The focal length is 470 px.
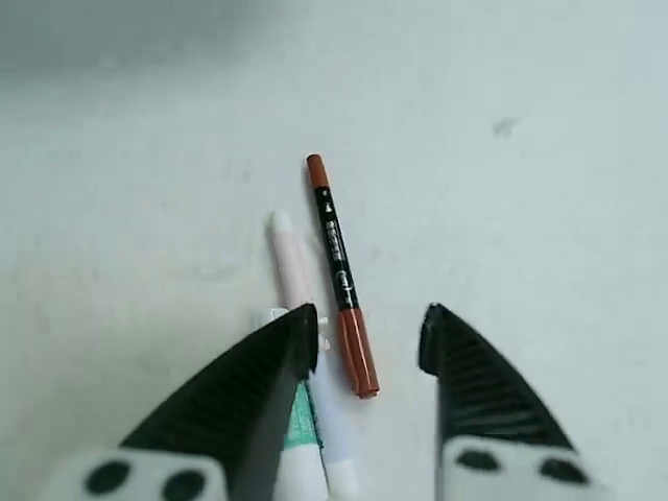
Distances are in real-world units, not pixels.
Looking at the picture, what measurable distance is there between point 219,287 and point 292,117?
0.15m

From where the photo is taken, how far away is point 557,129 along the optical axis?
0.38 metres

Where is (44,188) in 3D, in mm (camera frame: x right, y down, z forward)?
(-202, -42, 317)

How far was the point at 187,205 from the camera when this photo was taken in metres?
0.32

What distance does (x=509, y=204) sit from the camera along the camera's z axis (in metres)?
0.34

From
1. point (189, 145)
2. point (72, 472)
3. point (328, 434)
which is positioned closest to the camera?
point (72, 472)

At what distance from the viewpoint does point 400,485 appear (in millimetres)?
242

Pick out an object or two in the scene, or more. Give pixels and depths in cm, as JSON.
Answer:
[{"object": "brown marker", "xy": [336, 262], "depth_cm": 27.9}, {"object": "pale pen", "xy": [287, 256], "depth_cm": 29.3}]

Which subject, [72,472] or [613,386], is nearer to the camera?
[72,472]

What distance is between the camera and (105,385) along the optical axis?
0.26 metres

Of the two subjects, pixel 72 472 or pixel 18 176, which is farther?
pixel 18 176

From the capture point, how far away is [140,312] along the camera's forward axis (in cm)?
27.9

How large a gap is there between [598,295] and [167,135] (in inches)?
12.50

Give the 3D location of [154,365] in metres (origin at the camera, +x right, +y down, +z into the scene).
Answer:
(-0.106, 0.064, 0.263)

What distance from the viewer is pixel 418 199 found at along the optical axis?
336 millimetres

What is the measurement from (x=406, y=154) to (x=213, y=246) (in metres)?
0.16

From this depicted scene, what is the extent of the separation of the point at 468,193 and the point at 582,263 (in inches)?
3.53

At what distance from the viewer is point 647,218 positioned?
339mm
